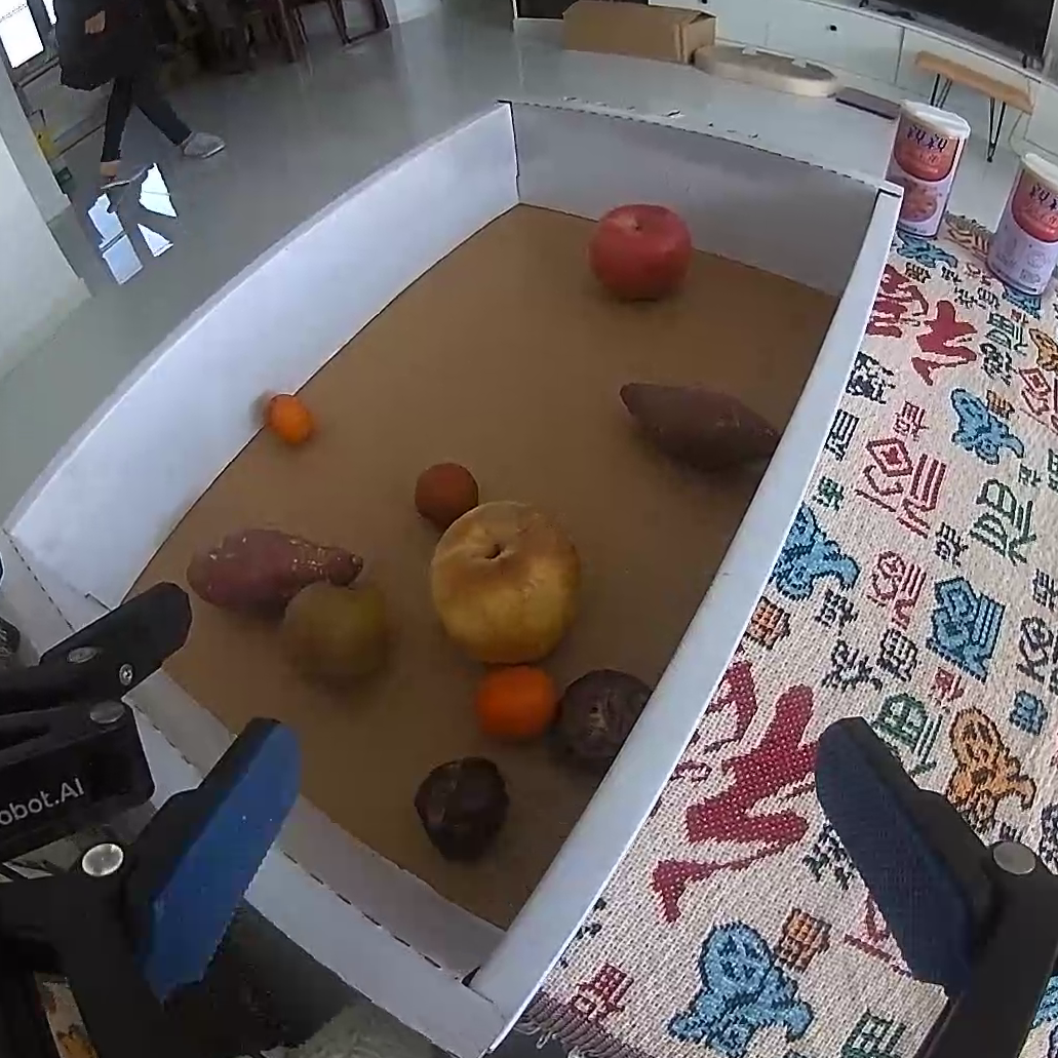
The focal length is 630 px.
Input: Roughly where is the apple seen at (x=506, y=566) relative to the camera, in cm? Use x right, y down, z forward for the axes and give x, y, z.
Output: (-1.8, 0.9, 24.1)
